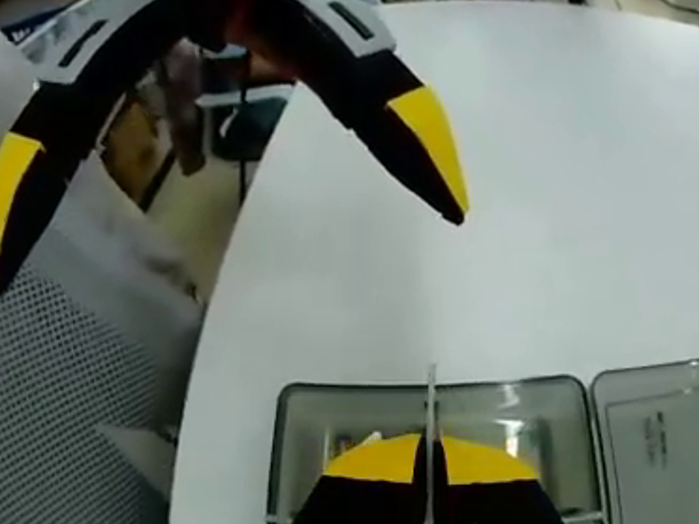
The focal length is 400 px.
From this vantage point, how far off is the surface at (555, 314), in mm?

Around 187 millimeters.

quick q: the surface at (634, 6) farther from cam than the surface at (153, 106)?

yep

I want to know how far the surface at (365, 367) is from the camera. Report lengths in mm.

Somewhere near 194 millimeters.

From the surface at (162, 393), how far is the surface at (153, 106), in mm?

About 1882 millimeters, straight-line.

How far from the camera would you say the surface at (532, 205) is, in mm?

It's about 235 millimeters away.

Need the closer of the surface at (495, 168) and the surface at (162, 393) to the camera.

The surface at (162, 393) is nearer the lens.

